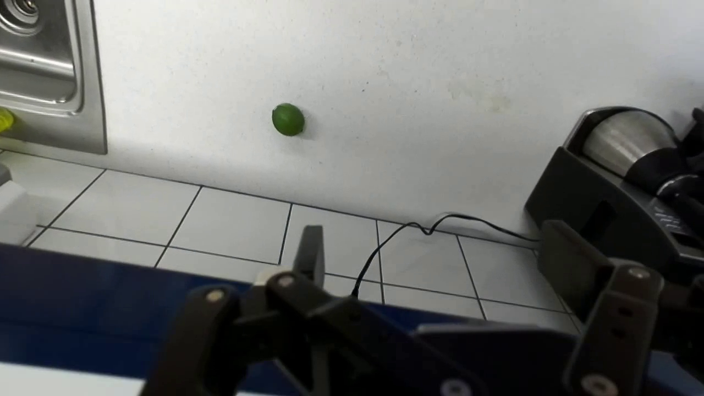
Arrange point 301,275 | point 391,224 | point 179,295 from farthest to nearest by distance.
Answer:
1. point 391,224
2. point 179,295
3. point 301,275

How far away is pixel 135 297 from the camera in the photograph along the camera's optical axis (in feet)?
0.756

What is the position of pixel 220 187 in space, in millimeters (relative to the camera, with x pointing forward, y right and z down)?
(900, -302, -13)

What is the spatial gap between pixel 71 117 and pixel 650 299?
967 millimetres

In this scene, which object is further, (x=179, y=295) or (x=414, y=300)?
(x=414, y=300)

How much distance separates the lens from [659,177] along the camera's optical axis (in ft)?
2.281

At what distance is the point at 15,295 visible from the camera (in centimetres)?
21.3

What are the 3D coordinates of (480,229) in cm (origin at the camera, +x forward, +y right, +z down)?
(97.5, 30.4, 8.7)

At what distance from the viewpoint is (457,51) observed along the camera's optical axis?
746mm

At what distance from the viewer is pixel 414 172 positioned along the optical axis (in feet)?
2.906

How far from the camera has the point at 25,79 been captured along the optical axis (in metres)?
0.818

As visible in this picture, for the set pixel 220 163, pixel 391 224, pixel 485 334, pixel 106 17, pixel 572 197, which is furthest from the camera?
pixel 391 224

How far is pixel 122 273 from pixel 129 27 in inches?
25.17

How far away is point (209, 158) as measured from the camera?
33.86 inches

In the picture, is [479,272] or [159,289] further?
[479,272]

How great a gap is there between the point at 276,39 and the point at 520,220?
0.680m

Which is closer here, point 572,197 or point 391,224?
point 572,197

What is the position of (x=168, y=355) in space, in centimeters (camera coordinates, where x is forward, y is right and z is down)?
(8.5, -4.0, 3.4)

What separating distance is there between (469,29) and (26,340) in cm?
74.1

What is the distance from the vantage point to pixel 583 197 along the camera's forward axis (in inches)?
29.74

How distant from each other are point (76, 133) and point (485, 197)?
88.5 centimetres

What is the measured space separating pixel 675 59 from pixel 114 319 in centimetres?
96.8

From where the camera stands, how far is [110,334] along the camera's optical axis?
0.683 feet
